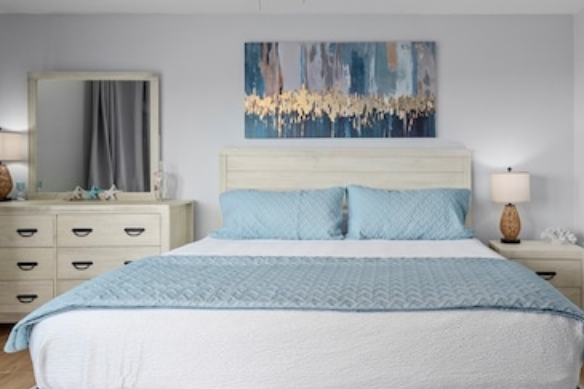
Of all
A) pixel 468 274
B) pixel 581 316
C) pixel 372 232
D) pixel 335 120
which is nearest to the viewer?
pixel 581 316

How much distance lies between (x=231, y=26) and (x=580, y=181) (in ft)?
9.69

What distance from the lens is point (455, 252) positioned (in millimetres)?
2986

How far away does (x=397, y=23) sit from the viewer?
4.11m

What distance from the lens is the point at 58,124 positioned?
4.59 meters

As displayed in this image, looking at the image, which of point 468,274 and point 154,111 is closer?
point 468,274

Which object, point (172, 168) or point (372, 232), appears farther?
point (172, 168)

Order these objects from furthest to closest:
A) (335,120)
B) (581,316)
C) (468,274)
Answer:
1. (335,120)
2. (468,274)
3. (581,316)

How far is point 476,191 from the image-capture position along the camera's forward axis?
407 cm

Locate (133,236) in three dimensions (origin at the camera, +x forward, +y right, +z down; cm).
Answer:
(399, -107, 28)

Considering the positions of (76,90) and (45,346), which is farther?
(76,90)

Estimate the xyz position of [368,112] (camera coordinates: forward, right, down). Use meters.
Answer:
(4.16, 0.60, -0.64)

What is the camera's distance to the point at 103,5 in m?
4.23

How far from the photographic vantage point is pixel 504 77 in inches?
158

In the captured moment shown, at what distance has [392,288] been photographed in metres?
2.08

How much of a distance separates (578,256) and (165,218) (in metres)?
2.84

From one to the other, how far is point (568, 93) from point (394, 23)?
1.47 meters

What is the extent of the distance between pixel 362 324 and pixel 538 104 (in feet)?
9.57

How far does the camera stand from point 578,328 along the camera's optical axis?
179 cm

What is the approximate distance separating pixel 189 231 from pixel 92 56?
158cm

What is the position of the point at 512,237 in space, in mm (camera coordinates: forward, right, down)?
(3785, 1615, 318)

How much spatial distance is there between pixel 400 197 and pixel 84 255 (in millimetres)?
2236

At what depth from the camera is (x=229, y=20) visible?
431 cm
